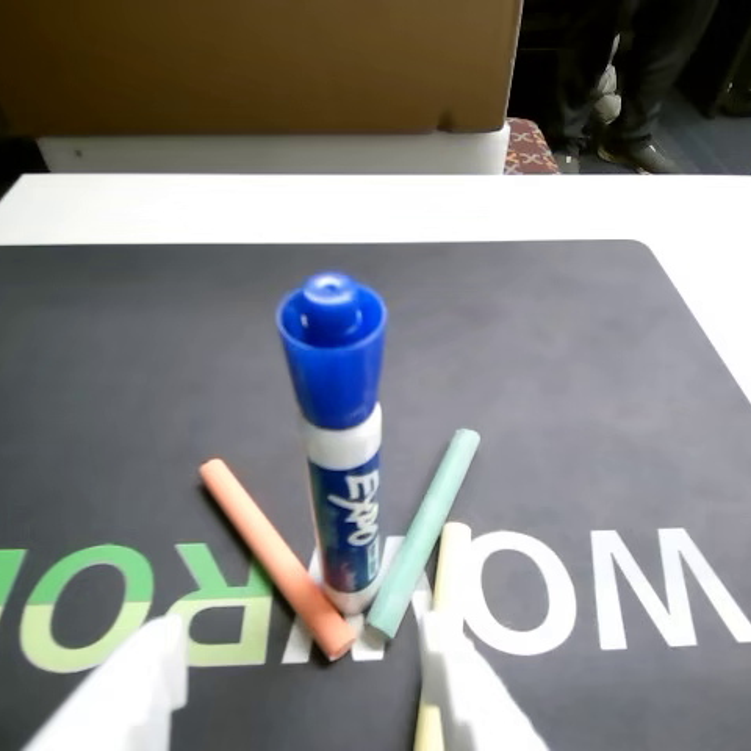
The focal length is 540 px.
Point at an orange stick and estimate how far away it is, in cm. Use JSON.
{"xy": [332, 632], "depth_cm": 15.8}
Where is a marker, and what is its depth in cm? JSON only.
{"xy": [332, 321], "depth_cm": 8.6}
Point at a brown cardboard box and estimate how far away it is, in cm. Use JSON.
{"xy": [71, 66], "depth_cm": 39.2}
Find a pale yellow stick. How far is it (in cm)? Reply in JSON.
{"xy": [454, 543], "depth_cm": 17.6}
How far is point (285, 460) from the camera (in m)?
0.207
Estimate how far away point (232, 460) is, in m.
0.207
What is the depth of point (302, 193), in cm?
33.6
